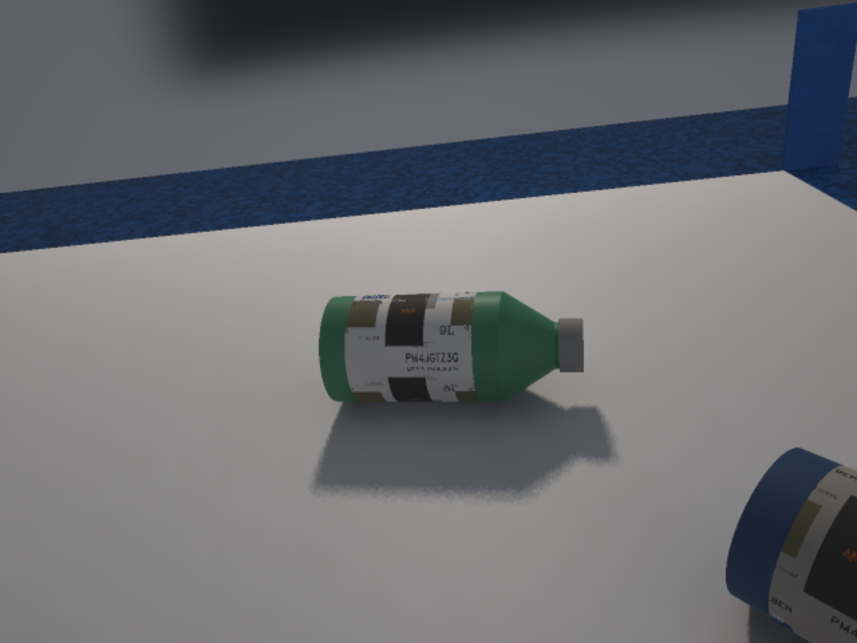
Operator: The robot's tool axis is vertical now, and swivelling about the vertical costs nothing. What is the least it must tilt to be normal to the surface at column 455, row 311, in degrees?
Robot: 22 degrees.
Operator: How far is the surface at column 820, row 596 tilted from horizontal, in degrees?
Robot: 73 degrees.
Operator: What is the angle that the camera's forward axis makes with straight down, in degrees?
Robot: 64 degrees.
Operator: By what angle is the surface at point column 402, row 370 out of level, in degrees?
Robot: 84 degrees.
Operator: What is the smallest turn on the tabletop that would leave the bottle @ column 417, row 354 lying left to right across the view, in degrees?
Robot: 10 degrees.
